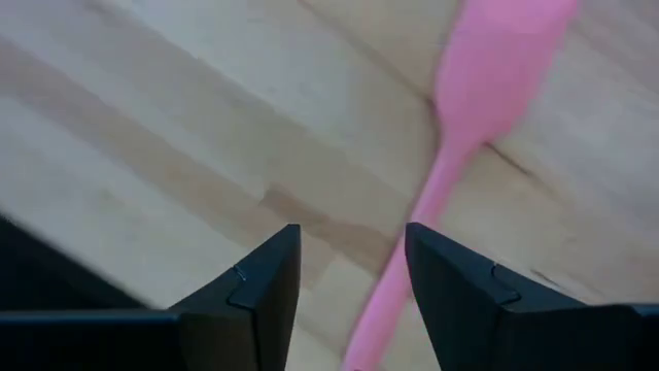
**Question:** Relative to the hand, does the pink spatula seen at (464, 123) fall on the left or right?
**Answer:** right

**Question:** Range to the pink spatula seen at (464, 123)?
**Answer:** 14.1 cm

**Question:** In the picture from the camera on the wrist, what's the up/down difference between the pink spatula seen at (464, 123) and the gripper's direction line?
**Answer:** up by 3.0 cm

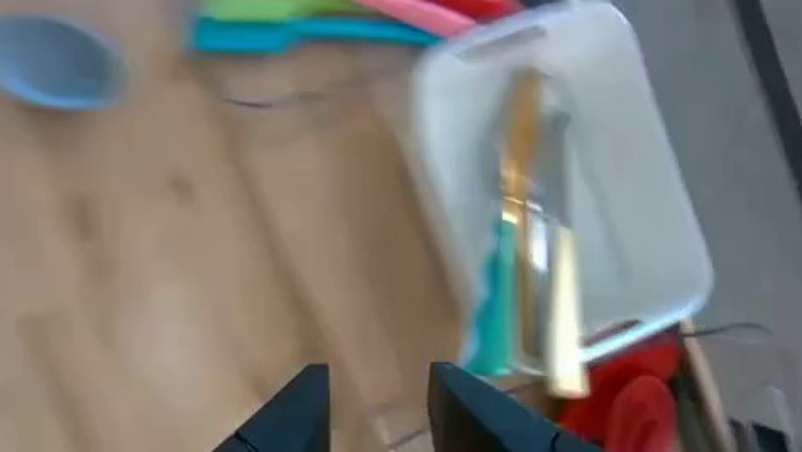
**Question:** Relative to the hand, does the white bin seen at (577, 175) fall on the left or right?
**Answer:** right

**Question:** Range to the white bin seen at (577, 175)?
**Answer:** 39.6 cm

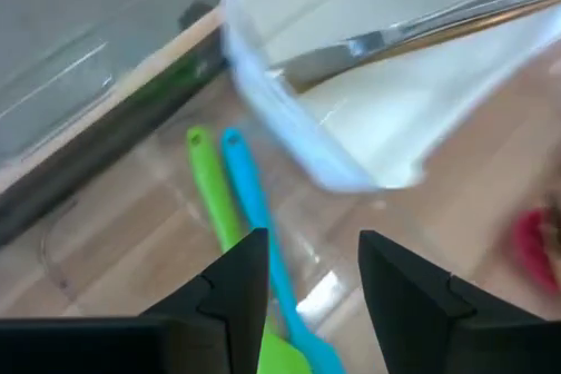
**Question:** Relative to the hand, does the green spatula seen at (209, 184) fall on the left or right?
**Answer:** left

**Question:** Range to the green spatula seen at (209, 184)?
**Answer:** 23.0 cm

